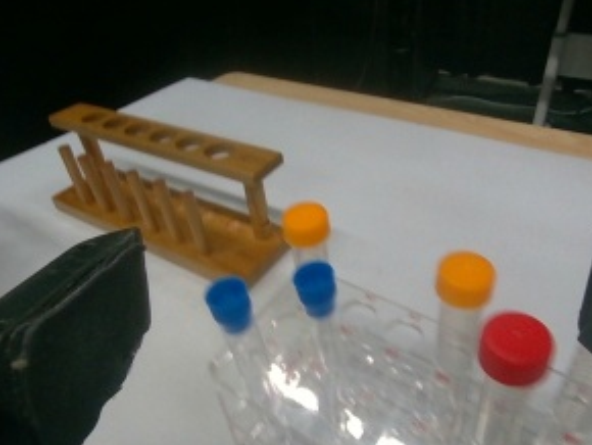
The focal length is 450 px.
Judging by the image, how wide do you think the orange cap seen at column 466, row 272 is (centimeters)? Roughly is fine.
2 centimeters
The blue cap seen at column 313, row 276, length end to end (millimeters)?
22 millimeters
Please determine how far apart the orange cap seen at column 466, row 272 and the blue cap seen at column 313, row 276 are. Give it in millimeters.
57 millimeters
